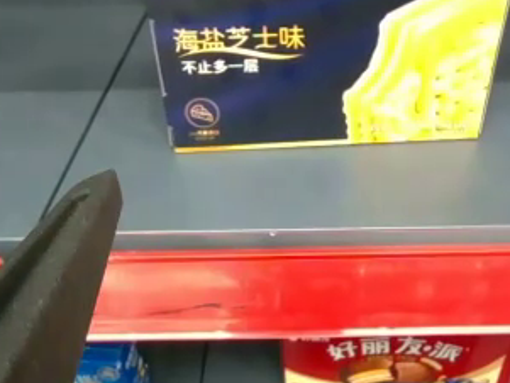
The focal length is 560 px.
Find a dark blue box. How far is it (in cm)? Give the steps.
Pixel: (334, 31)
Edge pixels: (153, 33), (505, 18)
Apparent span = sqrt((505 - 153)**2 + (33 - 18)**2) = 352 px
Real span ~ 17.6 cm
Distance = focal length * real span / apparent span = 560 * 17.6 / 352 = 28.0 cm
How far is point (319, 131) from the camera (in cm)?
29.5
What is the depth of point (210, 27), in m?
0.265
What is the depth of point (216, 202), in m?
0.260
